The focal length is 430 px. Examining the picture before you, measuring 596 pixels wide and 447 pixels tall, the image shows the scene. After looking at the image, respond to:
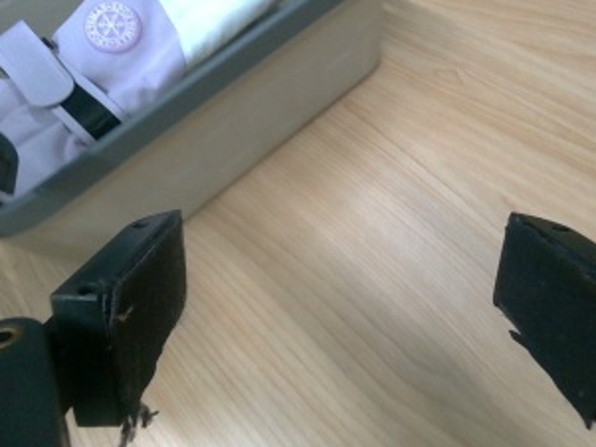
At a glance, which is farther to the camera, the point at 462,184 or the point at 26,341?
the point at 462,184

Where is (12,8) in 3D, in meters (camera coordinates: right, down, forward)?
(-0.190, -0.143, 0.283)

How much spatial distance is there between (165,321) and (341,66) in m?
0.21

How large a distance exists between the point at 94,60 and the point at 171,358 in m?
0.17

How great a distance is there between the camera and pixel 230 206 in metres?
0.26

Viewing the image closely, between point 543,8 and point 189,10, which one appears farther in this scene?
point 543,8

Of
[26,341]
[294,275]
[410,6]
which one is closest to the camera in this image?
[26,341]

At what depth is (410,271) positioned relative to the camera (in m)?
0.22

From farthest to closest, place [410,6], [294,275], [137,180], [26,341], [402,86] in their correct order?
[410,6] > [402,86] > [294,275] > [137,180] > [26,341]

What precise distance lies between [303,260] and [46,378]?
0.18m

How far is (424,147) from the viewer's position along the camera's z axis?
256 mm

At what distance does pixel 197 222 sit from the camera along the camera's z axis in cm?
26.0

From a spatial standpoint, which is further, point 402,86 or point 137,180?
point 402,86

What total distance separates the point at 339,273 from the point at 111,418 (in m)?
0.17

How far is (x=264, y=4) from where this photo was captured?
0.25 m

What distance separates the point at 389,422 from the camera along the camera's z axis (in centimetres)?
19.1

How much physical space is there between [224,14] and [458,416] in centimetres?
23.6

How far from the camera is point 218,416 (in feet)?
0.67

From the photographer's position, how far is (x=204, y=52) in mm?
237

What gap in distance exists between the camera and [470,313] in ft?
0.68

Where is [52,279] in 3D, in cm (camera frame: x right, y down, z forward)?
(-14.6, 3.3, 25.5)

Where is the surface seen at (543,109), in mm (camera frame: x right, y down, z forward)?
(146, -68, 253)
